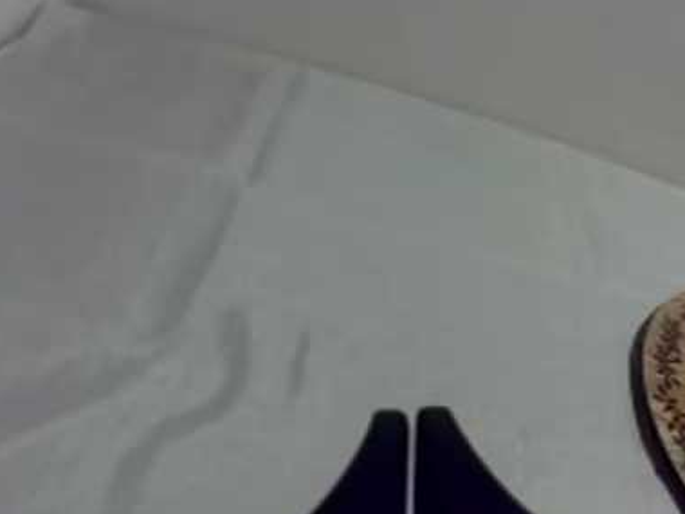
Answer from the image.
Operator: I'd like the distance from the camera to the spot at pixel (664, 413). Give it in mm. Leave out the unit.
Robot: 390
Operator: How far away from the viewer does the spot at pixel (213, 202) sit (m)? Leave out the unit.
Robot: 0.47
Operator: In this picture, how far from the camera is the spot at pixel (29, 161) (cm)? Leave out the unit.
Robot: 46
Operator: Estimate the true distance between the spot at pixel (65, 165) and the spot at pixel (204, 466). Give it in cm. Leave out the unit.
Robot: 26
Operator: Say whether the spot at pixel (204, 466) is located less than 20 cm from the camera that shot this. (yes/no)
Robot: No.
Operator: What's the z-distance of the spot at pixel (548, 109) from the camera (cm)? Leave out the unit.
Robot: 67
